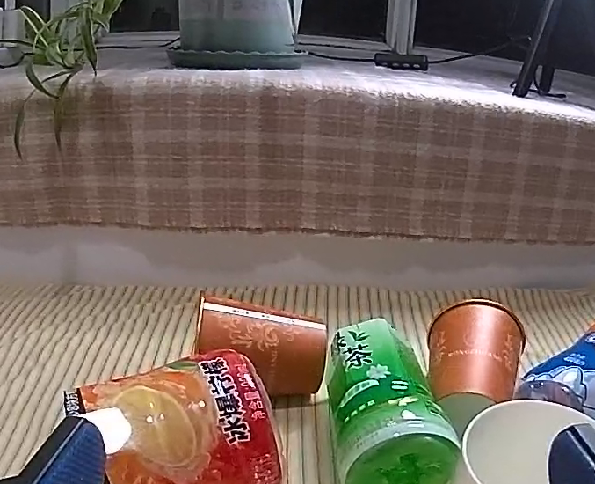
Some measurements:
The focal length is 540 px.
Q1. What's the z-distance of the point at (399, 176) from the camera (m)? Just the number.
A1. 0.465

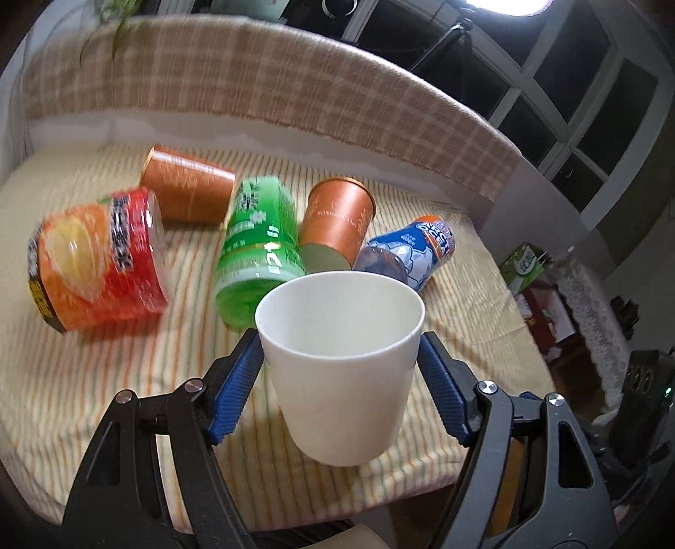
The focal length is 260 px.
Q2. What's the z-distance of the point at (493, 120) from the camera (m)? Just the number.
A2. 1.094

